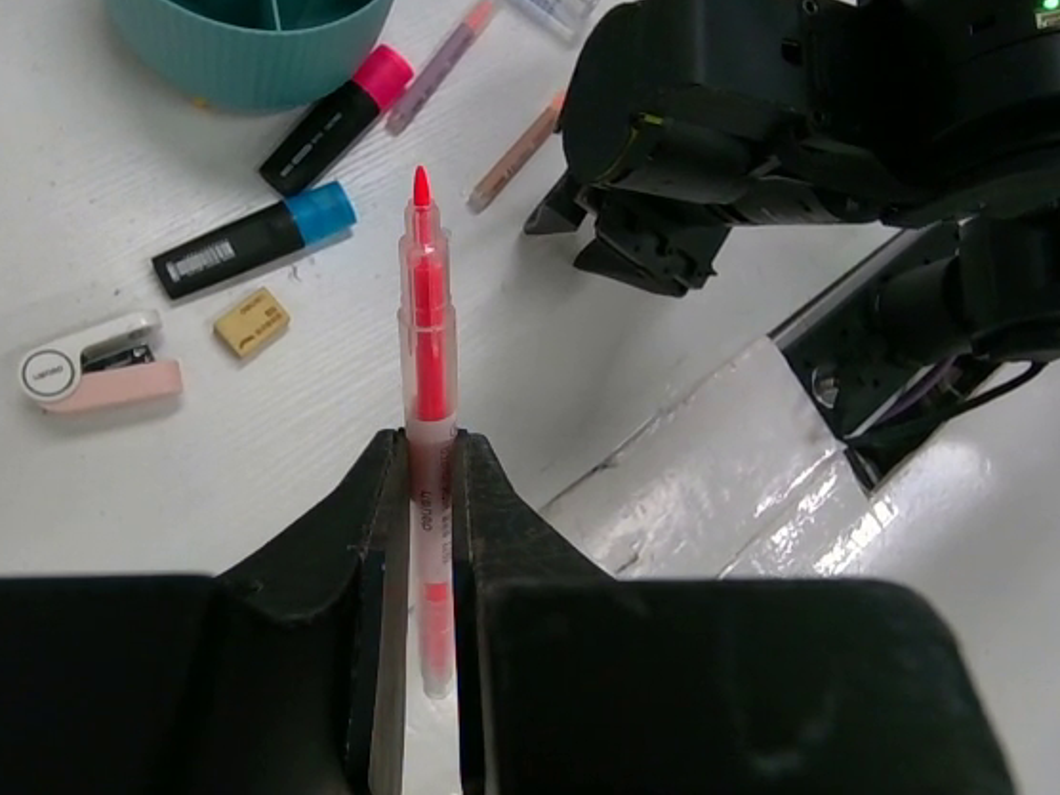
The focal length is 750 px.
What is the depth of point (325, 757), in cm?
6.4
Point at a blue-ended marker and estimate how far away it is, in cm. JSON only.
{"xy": [256, 243], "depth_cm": 37.7}
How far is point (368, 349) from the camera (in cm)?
40.1
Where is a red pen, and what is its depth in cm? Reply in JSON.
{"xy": [426, 338], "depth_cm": 12.3}
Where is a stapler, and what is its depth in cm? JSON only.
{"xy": [96, 370], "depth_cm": 34.1}
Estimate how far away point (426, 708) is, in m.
0.376
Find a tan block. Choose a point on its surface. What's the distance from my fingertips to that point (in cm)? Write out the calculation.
Where the fingertips would meet: at (437, 448), depth ≈ 14.9 cm
Tan block: at (254, 325), depth ≈ 37.2 cm
Forward = object depth - fingertip depth = 37.2 - 14.9 = 22.3 cm
Right of the fingertips ≈ -10.0 cm
Down from the fingertips ≈ -3.7 cm
Total distance = √(forward² + right² + down²) = √(22.3² + (-10.0)² + (-3.7)²) = 24.7 cm
